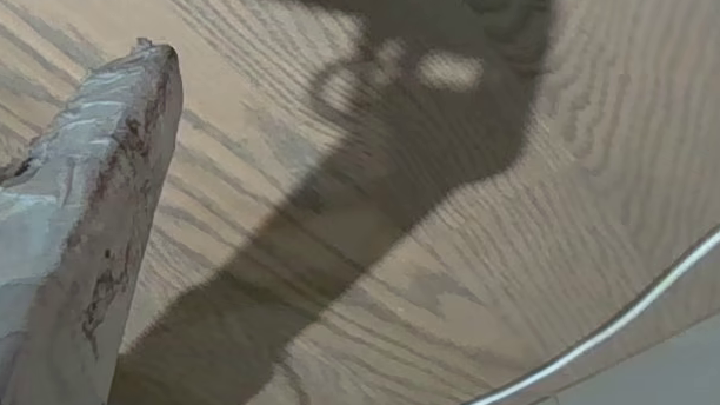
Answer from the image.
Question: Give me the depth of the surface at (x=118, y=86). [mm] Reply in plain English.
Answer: Looks like 108 millimeters.

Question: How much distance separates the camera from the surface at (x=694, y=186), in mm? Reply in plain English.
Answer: Approximately 585 millimeters.

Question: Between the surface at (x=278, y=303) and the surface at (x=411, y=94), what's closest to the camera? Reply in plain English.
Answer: Going with the surface at (x=411, y=94).

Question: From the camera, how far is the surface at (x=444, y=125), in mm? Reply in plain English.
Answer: Around 510 millimeters.

